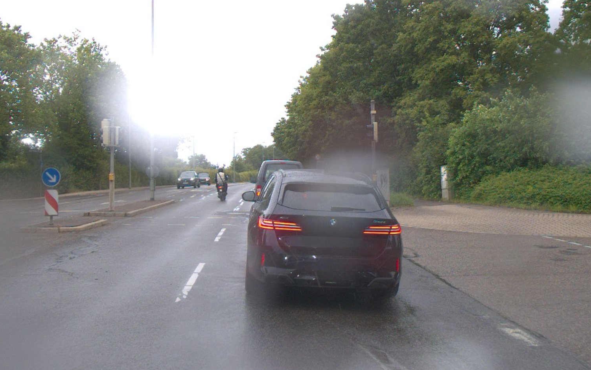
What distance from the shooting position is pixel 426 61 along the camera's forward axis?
36.2 m

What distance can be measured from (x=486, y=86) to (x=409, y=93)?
15.4 ft

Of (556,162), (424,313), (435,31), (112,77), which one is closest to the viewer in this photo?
(424,313)

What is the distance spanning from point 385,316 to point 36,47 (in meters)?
44.6

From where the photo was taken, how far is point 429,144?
98.8 ft

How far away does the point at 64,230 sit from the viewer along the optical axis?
14.7m

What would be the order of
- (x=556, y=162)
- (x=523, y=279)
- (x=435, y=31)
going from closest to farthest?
1. (x=523, y=279)
2. (x=556, y=162)
3. (x=435, y=31)

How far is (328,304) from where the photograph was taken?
21.9ft

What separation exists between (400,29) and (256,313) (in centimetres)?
3441

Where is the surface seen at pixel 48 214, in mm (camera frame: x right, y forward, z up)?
(-5819, 14786, -653)

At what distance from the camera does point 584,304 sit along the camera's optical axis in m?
7.62

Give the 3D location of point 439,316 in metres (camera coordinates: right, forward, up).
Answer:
(1.49, 6.68, -1.29)

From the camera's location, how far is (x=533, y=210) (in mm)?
21245

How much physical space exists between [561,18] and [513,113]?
6.05 meters

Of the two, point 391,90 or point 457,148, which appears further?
point 391,90

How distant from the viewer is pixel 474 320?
22.1ft

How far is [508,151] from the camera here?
83.1ft

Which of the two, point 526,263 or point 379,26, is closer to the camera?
point 526,263

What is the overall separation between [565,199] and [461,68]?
13.7m

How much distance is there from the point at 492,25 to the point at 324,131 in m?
14.0

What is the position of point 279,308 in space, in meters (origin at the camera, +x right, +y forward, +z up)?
(-0.16, 6.67, -1.23)

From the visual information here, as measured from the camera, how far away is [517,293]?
27.0 feet
